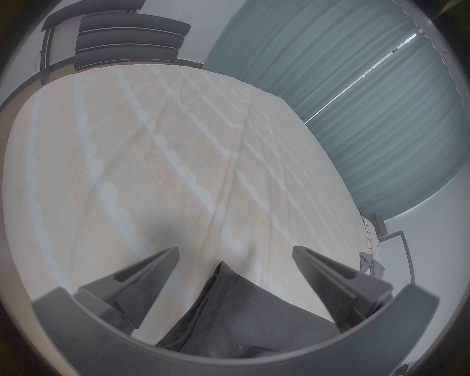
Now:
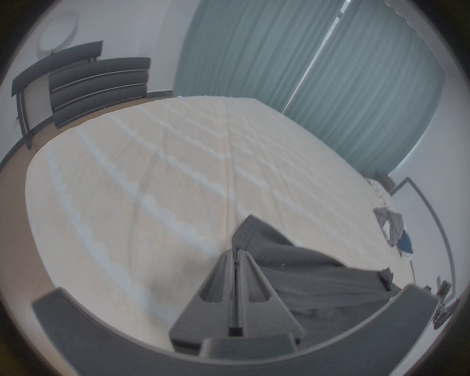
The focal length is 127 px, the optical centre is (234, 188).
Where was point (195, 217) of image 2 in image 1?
[161, 233]
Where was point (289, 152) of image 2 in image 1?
[302, 170]
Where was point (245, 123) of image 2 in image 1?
[266, 122]
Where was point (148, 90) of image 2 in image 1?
[178, 57]
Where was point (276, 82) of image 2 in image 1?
[309, 91]
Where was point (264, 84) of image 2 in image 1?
[297, 89]
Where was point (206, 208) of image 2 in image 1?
[181, 224]
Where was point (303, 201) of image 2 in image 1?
[300, 235]
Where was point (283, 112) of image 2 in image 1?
[305, 123]
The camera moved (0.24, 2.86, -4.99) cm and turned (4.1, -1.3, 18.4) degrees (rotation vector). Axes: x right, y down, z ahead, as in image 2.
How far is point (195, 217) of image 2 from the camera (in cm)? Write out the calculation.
In image 1: (161, 233)
Lens distortion: too large to triangulate
Depth ≈ 14.3 cm
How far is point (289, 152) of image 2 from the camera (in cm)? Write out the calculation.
In image 1: (302, 170)
Lens distortion: too large to triangulate
Depth ≈ 40.1 cm
